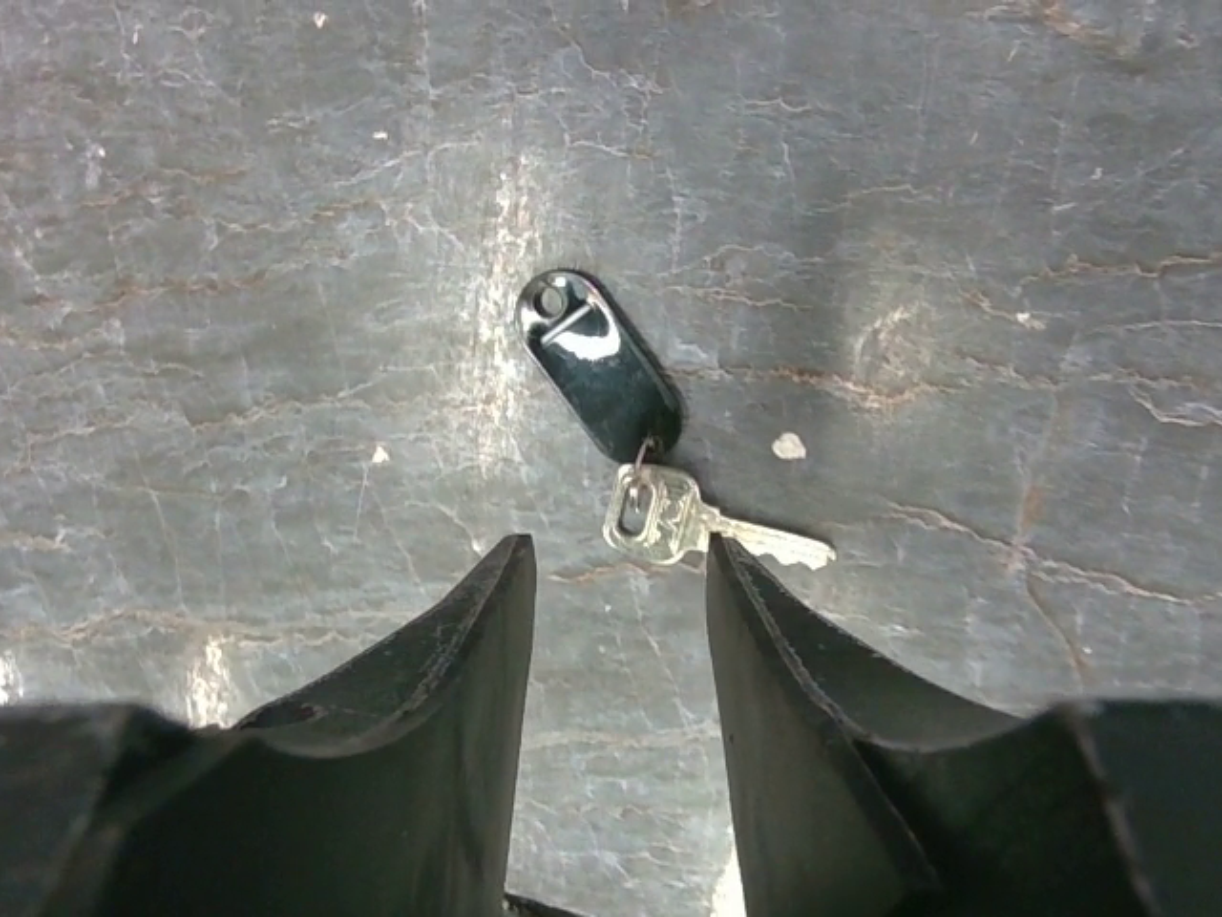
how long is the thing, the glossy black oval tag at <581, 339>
0.048 m
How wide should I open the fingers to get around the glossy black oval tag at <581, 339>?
0.021 m
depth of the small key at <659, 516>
0.193 m
